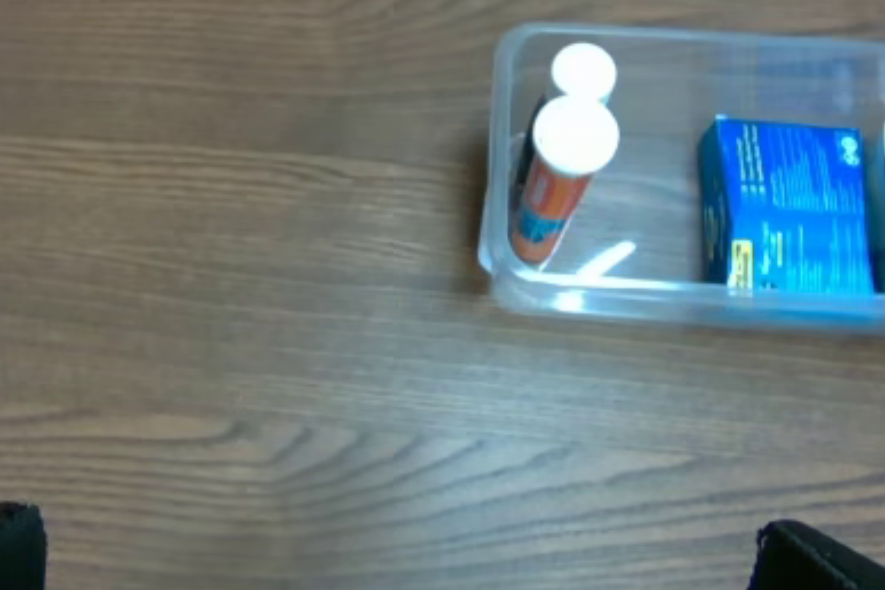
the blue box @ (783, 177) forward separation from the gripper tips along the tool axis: 321 millimetres
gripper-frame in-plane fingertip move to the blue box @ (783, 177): 212 millimetres right, 53 millimetres down
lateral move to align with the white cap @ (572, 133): 71 millimetres right
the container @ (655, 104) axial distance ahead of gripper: 346 millimetres
